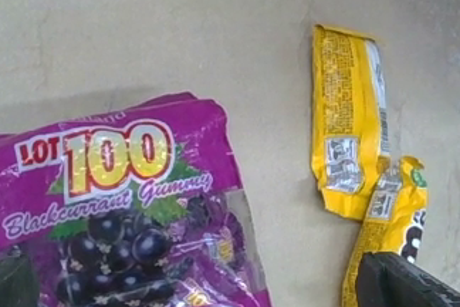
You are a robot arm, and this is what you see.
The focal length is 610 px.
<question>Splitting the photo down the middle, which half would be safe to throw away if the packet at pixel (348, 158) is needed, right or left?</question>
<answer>left</answer>
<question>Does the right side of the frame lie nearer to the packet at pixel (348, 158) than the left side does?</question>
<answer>yes</answer>
